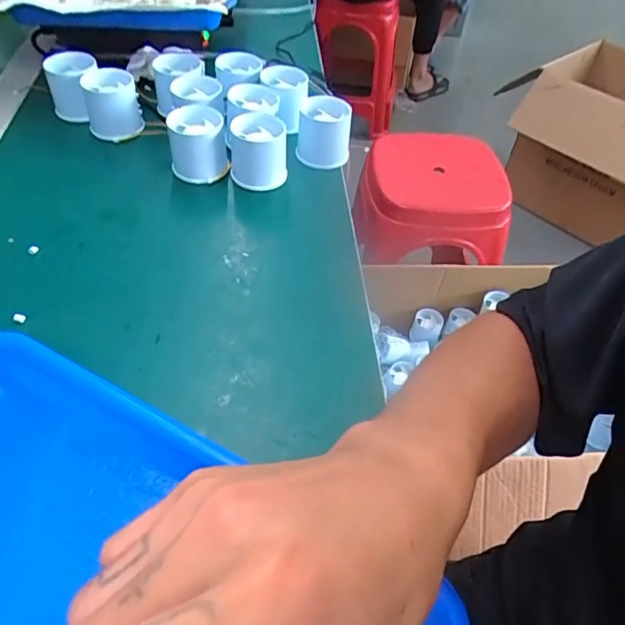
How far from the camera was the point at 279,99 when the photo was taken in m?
0.517

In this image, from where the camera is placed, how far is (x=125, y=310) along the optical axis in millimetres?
386

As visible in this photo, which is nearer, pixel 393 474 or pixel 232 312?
pixel 393 474

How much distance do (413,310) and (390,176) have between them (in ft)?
0.882

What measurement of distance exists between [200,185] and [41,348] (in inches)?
9.22

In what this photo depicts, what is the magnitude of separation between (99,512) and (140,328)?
0.447 ft

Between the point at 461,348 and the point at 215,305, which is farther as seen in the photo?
the point at 215,305

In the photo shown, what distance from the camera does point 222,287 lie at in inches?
16.20

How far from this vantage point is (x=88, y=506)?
0.937 feet

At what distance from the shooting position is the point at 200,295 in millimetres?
406

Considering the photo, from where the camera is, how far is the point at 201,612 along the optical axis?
0.112 metres

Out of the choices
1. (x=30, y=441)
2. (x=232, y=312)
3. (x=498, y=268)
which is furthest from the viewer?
(x=498, y=268)

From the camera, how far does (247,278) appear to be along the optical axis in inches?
16.37

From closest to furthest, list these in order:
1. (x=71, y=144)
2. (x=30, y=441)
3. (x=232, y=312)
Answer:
(x=30, y=441) < (x=232, y=312) < (x=71, y=144)

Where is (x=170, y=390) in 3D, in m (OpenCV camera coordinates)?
(-0.094, 0.052, 0.341)

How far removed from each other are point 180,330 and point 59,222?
0.166m

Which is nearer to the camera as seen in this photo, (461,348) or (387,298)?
(461,348)

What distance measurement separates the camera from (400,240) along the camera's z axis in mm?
998

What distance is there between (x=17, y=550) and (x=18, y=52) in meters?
0.574

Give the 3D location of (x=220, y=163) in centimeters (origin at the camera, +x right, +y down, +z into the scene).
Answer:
(-8.9, -14.5, 49.6)

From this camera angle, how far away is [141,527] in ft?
0.555

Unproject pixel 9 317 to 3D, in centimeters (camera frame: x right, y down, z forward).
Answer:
(-22.0, 0.3, 37.2)

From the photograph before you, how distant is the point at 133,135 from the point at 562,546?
0.533m
